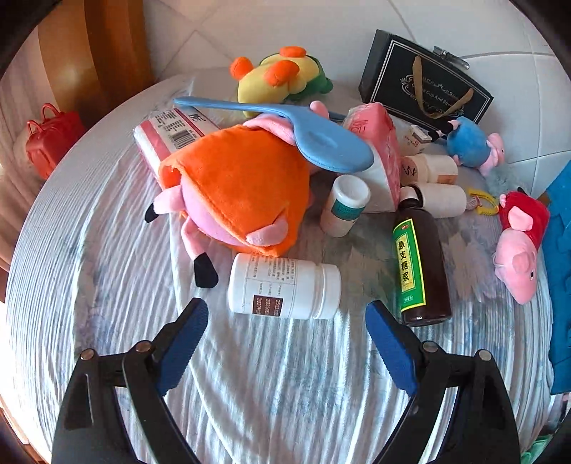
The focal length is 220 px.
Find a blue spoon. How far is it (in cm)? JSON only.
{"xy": [321, 143], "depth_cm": 13.5}
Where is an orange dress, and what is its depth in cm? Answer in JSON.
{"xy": [232, 189], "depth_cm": 13.8}
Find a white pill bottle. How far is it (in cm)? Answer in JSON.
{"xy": [284, 286], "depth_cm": 14.3}
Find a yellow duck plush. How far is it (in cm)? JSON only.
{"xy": [282, 79], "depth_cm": 24.1}
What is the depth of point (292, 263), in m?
0.153
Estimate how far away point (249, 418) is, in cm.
13.1
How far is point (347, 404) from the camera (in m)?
0.143
